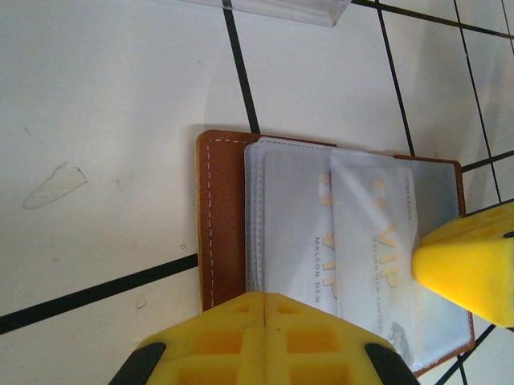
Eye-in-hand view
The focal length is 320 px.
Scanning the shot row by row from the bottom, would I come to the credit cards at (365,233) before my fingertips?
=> No.
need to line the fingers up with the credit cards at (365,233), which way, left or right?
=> For the credit cards at (365,233), it's right.
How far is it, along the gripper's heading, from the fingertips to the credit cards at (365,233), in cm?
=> 3.6 centimeters ahead.
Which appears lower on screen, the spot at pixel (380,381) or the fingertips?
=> In the photo, the spot at pixel (380,381) appears lower than the fingertips.
